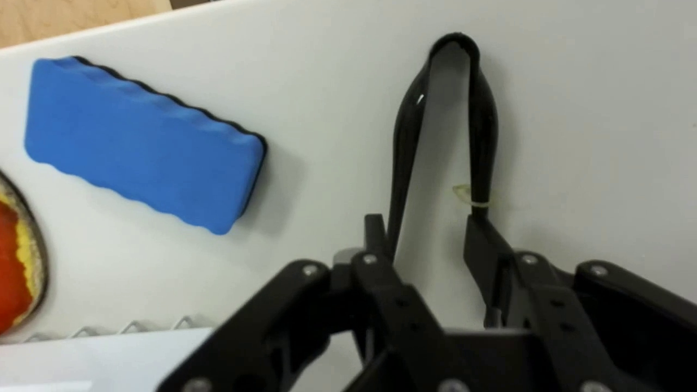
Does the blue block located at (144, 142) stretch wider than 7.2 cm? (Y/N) N
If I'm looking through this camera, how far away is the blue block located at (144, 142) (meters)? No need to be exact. 0.19
